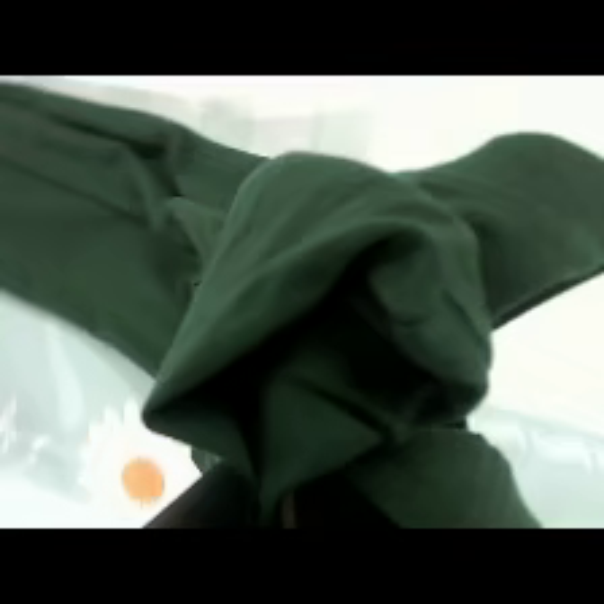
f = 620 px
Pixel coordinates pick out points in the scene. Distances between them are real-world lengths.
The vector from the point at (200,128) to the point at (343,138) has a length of 9.9 cm.
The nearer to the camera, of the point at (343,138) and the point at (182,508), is the point at (182,508).
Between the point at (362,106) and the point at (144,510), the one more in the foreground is the point at (362,106).
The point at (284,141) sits 39.2 cm from the camera.
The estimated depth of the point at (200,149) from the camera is 40.9 cm.
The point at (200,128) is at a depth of 41.2 cm.
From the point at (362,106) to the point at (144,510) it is 32.6 cm.
